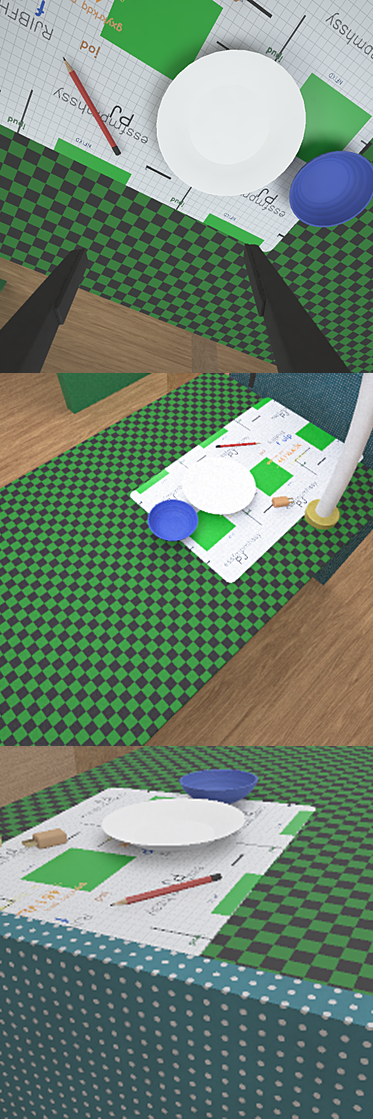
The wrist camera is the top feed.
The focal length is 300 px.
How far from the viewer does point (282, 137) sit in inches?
16.63

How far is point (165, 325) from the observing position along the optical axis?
1.854m

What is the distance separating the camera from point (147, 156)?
17.78 inches

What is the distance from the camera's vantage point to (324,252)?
539mm

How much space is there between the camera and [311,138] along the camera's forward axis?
435 millimetres

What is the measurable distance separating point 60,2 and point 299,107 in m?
0.322

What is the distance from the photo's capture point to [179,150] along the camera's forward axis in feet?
1.418

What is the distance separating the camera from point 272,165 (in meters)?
0.437

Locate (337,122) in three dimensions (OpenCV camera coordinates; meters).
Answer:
(0.220, -0.093, 0.424)

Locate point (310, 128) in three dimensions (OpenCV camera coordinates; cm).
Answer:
(18.1, -8.5, 42.8)

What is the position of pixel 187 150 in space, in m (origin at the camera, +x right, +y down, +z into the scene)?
(0.002, -0.052, 0.437)

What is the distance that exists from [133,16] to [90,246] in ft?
1.222

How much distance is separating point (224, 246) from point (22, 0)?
45.4 cm

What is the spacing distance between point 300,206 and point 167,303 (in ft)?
1.078

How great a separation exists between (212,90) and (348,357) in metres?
0.698

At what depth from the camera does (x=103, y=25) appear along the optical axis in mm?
371

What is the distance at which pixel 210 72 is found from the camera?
0.381 m
